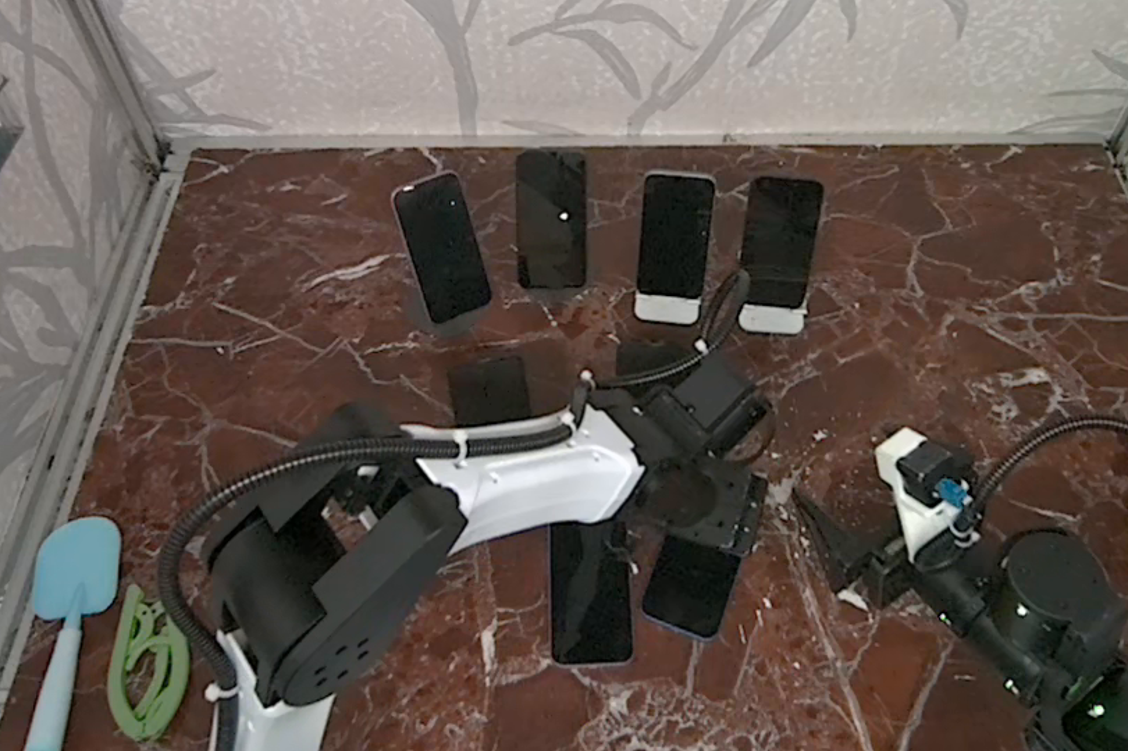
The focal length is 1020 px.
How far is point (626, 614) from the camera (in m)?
0.878
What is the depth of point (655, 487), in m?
0.681
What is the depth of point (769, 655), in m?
0.865
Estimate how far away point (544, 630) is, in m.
0.872
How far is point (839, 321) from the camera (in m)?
1.088
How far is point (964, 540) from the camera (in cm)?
69.2
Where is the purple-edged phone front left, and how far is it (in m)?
(593, 616), 0.872 m
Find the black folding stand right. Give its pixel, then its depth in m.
(673, 359), 0.759 m
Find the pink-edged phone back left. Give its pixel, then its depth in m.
(448, 266), 1.021 m
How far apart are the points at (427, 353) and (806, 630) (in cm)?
45.4
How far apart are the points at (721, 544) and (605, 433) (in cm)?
21.0
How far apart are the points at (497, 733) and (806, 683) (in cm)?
25.7
